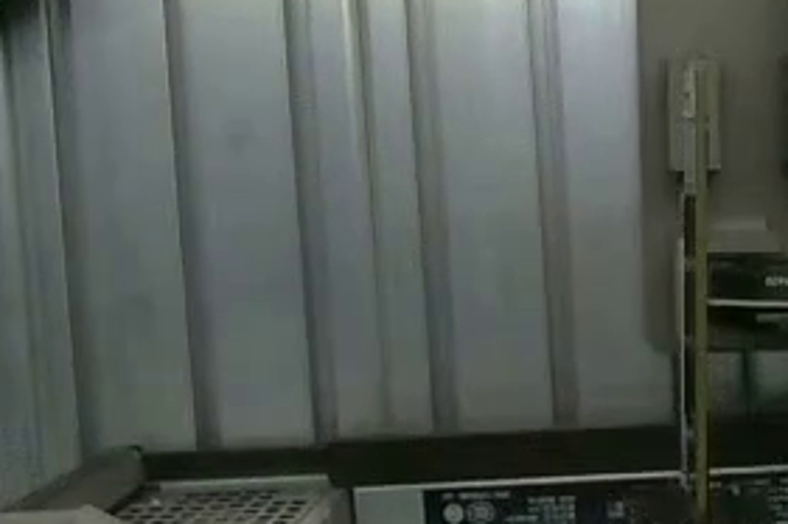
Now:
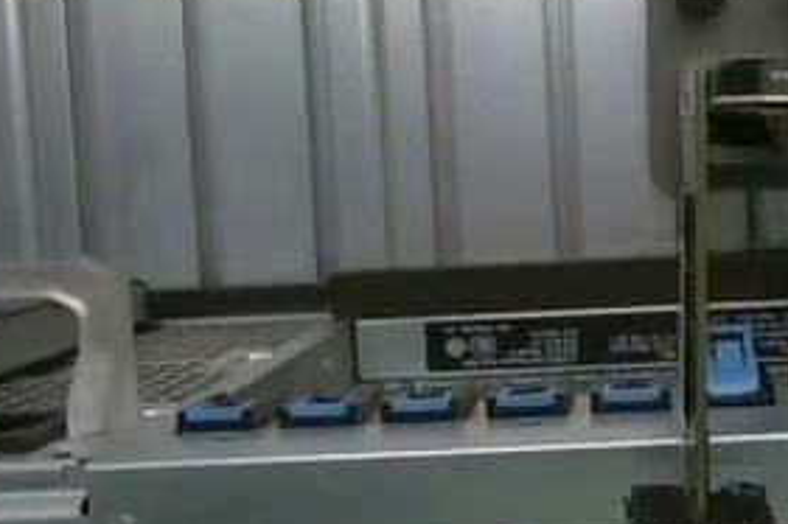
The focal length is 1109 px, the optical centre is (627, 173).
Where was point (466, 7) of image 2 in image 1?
[460, 161]
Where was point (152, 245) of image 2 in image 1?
[149, 402]
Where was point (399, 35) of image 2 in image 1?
[394, 193]
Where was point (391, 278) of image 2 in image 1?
[388, 447]
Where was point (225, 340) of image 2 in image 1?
[224, 521]
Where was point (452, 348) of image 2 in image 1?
[450, 515]
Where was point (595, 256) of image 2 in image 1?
[592, 415]
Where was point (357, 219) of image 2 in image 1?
[353, 371]
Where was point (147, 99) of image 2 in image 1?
[142, 261]
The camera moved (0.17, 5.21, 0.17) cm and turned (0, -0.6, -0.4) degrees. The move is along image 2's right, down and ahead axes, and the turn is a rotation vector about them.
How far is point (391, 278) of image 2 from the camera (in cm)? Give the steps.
Match in image 1: (388, 447)
Lens distortion: small
Corrected for the turn = (388, 447) rotated by (0, 0.6, 0.4) degrees = (398, 445)
Disparity in y = 445 - 278 = 167 px
Pixels from centre = 445 - 173 = 272 px
Depth = (focal length · move down - pixels from centre · move ahead) / disparity = (1109 · 5.21 - 272 · 0.17) / 167 = (5777.89 - 46.24) / 167 = 5731.65 / 167 = 34.3 cm
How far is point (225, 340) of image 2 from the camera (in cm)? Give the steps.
Match in image 1: (224, 521)
Lens distortion: small
Corrected for the turn = (224, 521) rotated by (0, 0.6, 0.4) degrees = (235, 517)
Disparity in y = 517 - 340 = 177 px
Pixels from centre = 517 - 173 = 344 px
Depth = (focal length · move down - pixels from centre · move ahead) / disparity = (1109 · 5.21 - 344 · 0.17) / 177 = (5777.89 - 58.48) / 177 = 5719.41 / 177 = 32.3 cm
